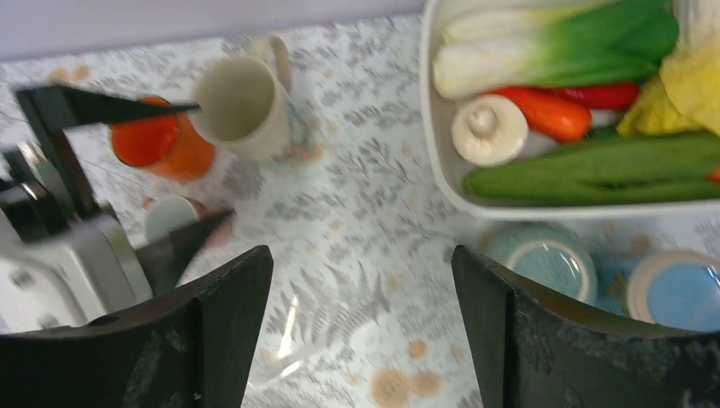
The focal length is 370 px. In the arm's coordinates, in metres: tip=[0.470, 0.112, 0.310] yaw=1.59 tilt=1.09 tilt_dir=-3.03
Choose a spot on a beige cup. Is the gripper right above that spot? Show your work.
Beige cup: pixel (246, 119)
Going straight down, the gripper lands at: (405, 273)
Gap right in the picture ≈ -0.169 m
Gap up in the picture ≈ 0.170 m
Picture right, in the arm's axes = (cos(yaw), sin(yaw)) = (cos(1.59), sin(1.59)) = (-0.019, 1.000)
Picture up, in the arm's axes = (-sin(yaw), cos(yaw)) = (-1.000, -0.019)
Move = gap right × picture right + gap up × picture up = -0.169 × (-0.019, 1.000) + 0.170 × (-1.000, -0.019) = (-0.167, -0.172) m
New position = tip + move = (0.470, 0.112) + (-0.167, -0.172) = (0.303, -0.060) m
Length of the move = √((-0.167)² + (-0.172)²) = 0.240 m
Lined up (within 0.02 m)? 0.240 ≥ 0.02, so no
